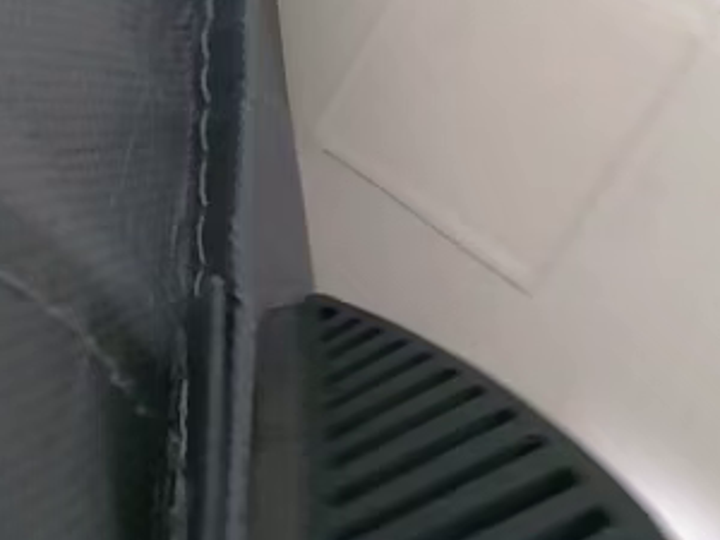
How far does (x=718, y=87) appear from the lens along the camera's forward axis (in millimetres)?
142

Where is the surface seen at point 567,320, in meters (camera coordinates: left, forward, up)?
(-0.032, 0.147, -0.008)

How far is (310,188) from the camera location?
186mm

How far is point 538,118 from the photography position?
159 millimetres

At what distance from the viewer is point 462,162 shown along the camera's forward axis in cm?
16.6

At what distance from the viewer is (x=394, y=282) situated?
0.169m

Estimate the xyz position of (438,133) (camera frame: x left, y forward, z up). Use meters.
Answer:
(-0.014, 0.171, 0.025)

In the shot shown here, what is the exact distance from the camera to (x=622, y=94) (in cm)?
15.1

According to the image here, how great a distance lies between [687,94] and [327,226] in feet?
0.226

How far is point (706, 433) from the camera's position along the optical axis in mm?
131

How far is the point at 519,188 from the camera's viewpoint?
6.21 inches

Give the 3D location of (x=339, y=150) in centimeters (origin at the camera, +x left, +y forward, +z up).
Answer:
(0.4, 18.4, 2.3)

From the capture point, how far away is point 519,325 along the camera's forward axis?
15.2cm
